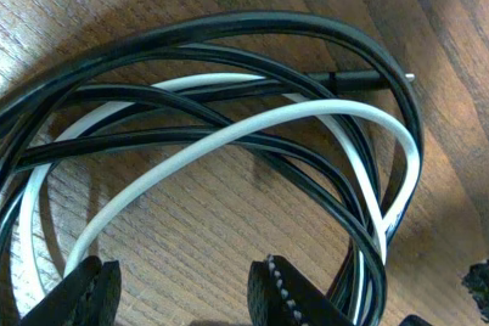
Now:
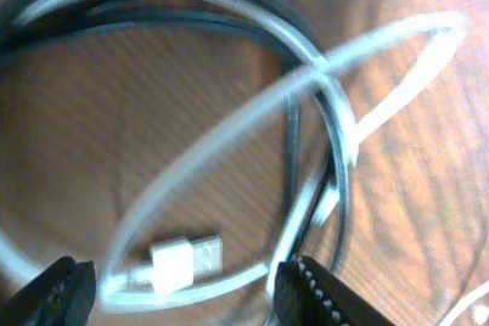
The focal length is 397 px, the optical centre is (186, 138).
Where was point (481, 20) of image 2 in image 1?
out of view
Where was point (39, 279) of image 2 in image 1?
on the gripper
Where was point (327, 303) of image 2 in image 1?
on the gripper
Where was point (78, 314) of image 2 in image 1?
on the gripper
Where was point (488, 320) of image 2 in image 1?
out of view
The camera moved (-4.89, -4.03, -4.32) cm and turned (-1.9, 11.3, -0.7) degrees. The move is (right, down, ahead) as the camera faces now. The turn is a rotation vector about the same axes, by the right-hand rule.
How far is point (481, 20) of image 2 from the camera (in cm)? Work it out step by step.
Match in image 1: out of view, so can't triangulate
Depth by eye ≈ 15.9 cm
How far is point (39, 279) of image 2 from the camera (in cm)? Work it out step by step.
Match in image 1: it moves with the camera, so can't triangulate
Depth by eye ≈ 7.8 cm
